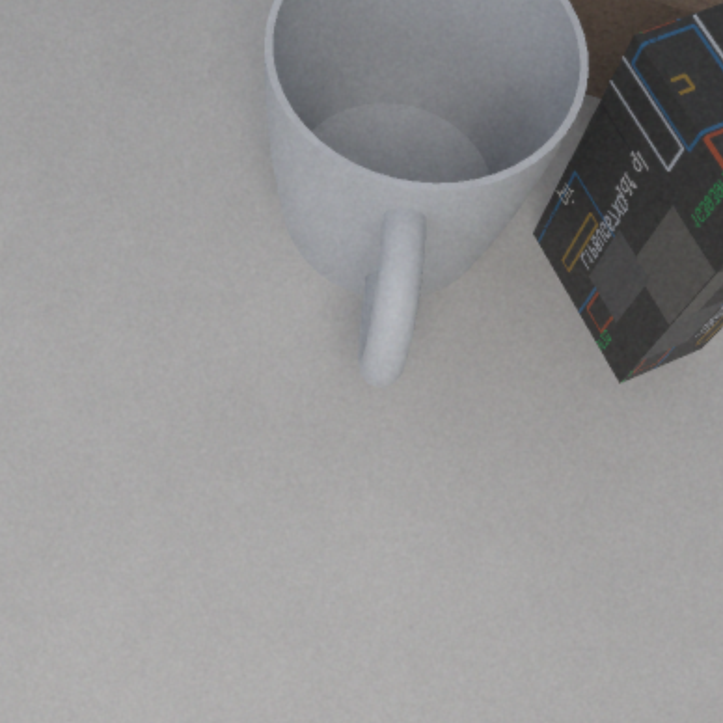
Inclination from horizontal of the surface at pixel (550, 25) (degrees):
88
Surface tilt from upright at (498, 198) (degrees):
2
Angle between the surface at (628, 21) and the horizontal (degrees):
90
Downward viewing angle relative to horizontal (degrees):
68
